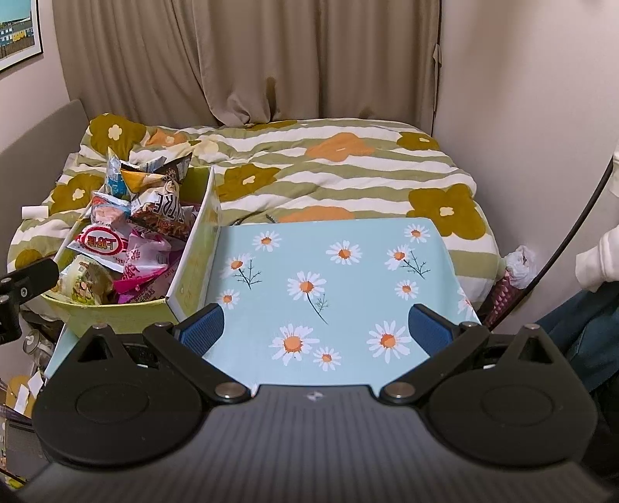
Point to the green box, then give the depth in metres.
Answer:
(194, 271), 0.371 metres

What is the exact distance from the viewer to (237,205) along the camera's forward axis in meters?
0.88

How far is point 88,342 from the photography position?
67mm

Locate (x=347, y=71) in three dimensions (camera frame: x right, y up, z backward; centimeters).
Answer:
(18.0, 88.4, -131.0)

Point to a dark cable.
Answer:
[568, 236]

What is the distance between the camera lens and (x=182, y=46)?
1.10 metres

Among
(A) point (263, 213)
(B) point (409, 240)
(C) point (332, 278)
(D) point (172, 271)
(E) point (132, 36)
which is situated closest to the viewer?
(D) point (172, 271)

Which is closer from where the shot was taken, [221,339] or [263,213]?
[221,339]

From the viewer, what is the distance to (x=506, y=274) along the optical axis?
2.657 ft

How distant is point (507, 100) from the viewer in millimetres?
781

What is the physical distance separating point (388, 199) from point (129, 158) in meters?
1.12

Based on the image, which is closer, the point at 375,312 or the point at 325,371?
the point at 325,371

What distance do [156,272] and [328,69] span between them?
4.589 feet

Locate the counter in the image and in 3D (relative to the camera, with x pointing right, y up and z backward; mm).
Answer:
[341,279], at (44, -61, -461)

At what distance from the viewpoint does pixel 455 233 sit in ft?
2.52

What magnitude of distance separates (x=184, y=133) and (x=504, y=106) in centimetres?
147.1

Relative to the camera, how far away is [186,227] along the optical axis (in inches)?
15.34

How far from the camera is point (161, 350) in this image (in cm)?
7.1

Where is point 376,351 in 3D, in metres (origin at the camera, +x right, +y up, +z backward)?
(0.086, -0.150, -0.367)

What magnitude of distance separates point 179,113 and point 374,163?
3.768ft

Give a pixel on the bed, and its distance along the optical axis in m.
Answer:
(348, 174), 1.010 m
